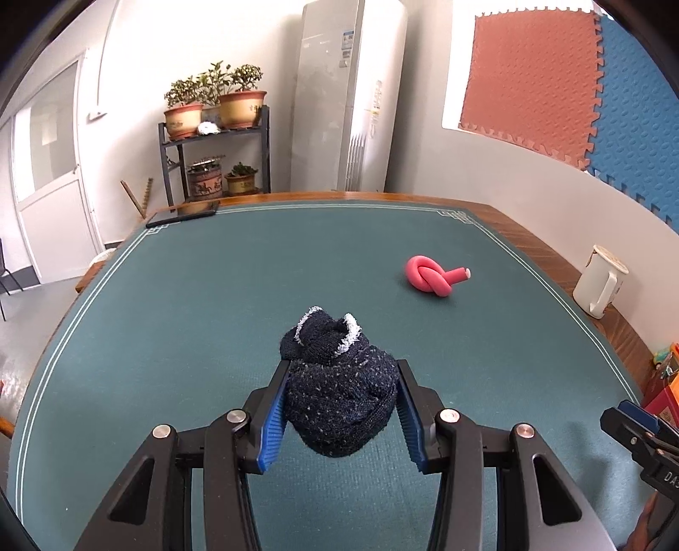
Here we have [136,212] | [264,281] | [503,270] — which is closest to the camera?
[264,281]

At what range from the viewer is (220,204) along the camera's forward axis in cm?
50.6

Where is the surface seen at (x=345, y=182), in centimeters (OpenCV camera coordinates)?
(1.2, -53.8, 113.4)

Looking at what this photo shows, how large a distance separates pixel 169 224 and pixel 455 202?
71.2 centimetres

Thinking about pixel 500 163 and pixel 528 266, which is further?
pixel 500 163

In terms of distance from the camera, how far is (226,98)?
905mm

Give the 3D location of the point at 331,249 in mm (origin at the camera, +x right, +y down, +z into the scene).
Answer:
(-16, -67, 364)

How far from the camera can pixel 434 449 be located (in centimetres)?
6.4

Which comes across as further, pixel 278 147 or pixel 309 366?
pixel 278 147

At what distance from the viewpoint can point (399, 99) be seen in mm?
1155

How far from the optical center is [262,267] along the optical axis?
31.8 centimetres

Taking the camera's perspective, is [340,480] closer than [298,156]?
Yes

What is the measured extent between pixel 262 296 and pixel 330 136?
3.576ft

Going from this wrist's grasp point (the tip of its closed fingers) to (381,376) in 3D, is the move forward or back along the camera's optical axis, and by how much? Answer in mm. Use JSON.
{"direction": "back", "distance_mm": 33}

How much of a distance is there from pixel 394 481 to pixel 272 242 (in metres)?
0.340

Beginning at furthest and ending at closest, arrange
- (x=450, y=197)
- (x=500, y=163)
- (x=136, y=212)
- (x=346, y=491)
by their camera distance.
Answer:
(x=136, y=212), (x=450, y=197), (x=500, y=163), (x=346, y=491)

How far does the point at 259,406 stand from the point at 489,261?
0.415 metres

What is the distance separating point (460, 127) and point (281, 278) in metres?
0.954

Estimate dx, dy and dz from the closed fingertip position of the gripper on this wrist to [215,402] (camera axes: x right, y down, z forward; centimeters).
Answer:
(-9.7, 4.5, 4.1)

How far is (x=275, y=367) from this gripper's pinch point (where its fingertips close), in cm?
9.5

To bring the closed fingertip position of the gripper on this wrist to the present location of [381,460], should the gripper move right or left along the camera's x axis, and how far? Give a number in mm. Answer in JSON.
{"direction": "right", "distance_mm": 26}

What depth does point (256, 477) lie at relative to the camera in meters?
0.131

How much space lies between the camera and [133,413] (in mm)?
146

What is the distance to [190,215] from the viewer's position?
444 mm

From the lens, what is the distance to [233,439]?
64 mm

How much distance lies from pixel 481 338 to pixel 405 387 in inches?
7.52

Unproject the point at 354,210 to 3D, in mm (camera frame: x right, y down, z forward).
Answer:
(23, -172, 499)
